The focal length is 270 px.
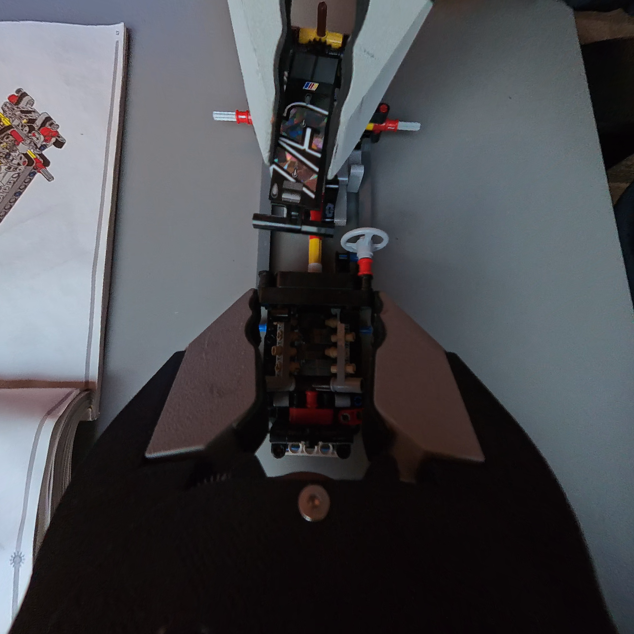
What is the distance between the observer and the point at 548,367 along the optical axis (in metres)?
0.174

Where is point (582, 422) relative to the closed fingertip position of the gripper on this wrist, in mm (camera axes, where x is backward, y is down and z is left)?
(-17, 82, -169)

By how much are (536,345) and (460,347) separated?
0.052m

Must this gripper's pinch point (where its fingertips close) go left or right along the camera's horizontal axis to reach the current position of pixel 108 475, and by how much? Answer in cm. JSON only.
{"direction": "left", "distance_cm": 4.5}

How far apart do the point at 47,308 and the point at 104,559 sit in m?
0.176

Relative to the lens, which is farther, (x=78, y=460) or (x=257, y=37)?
(x=78, y=460)

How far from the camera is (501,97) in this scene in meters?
0.205

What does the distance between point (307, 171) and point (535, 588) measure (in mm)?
143

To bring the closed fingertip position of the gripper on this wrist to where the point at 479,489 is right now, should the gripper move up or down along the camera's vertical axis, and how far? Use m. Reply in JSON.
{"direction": "down", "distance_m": 0.051}

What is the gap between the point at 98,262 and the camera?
0.539 ft

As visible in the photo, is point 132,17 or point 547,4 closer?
point 132,17

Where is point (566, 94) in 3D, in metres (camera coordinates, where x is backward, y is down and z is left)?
(-0.209, -0.175, -0.196)

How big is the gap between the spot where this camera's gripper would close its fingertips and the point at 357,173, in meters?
0.077

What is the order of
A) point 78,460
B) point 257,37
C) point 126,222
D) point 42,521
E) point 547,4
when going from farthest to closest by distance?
point 547,4
point 126,222
point 78,460
point 42,521
point 257,37

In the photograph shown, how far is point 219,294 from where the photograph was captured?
17.0 cm

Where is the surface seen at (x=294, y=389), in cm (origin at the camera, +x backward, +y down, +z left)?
(-13.5, 3.7, 1.1)

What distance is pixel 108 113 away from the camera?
0.181m

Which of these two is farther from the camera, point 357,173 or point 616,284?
point 616,284

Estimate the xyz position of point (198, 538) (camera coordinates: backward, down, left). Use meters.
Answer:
(-0.045, 0.038, 0.020)

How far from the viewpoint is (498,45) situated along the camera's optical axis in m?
0.213

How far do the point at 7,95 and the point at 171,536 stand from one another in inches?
11.55

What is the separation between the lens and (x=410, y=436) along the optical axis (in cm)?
6.5

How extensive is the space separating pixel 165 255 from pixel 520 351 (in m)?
0.240

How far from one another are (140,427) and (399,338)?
8.3 centimetres

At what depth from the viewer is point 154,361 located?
0.161 meters

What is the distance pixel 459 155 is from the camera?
196mm

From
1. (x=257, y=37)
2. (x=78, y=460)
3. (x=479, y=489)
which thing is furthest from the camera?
(x=78, y=460)
